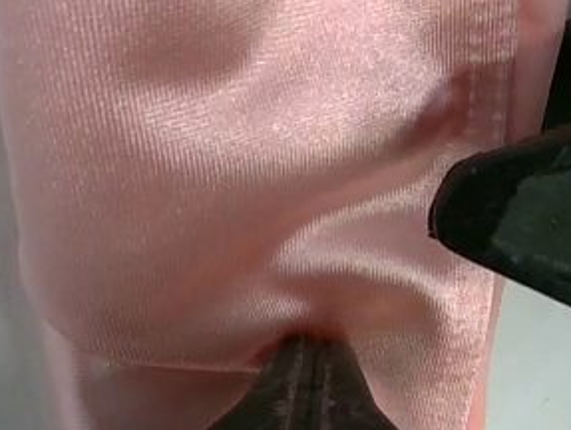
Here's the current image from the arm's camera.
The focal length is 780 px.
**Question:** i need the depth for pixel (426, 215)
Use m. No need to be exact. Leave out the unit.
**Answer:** 0.14

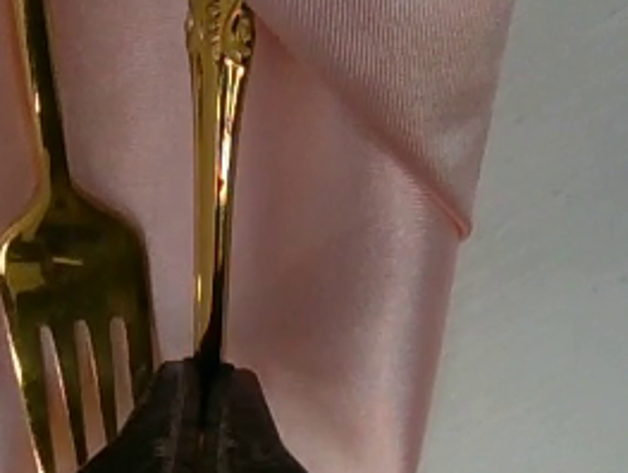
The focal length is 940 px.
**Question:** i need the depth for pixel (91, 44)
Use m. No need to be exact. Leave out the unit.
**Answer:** 0.13

